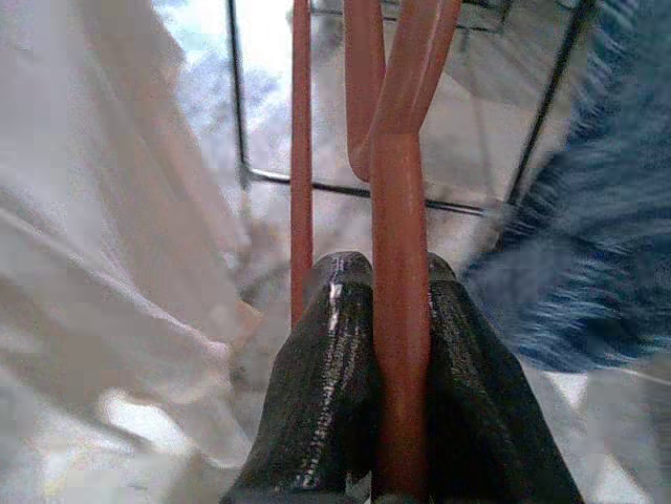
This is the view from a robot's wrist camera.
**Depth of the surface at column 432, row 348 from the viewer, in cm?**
6.3 centimetres.

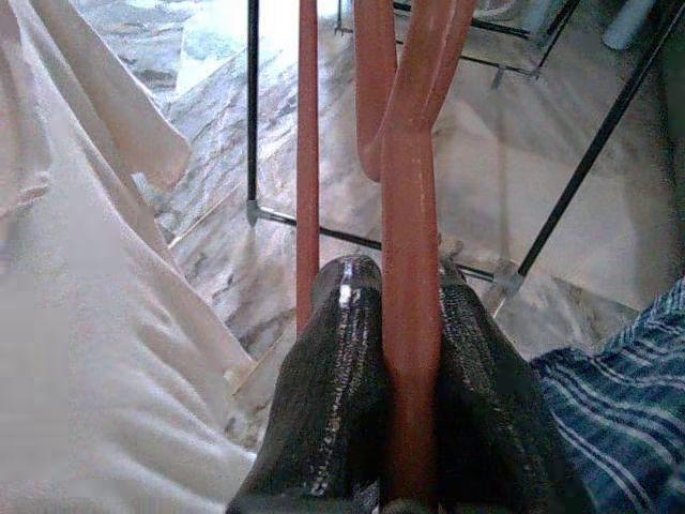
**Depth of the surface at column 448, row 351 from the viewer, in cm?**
6.2 centimetres.

